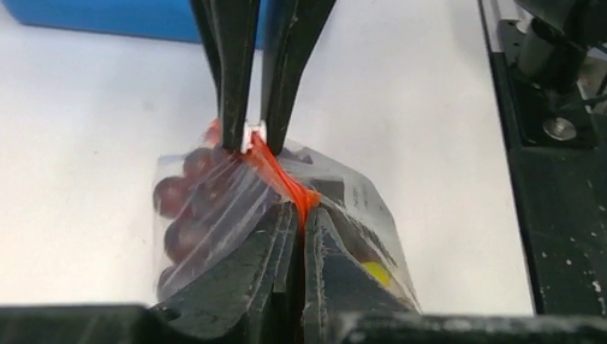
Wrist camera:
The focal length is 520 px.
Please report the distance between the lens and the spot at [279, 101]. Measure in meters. 0.215 m.
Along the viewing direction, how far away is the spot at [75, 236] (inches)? 16.9 in.
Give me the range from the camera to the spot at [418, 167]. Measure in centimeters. 47.2 cm.
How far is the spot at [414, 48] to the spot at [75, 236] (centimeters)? 39.7 cm.
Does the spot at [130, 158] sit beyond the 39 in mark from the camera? No.
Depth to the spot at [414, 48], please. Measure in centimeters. 58.4 cm.
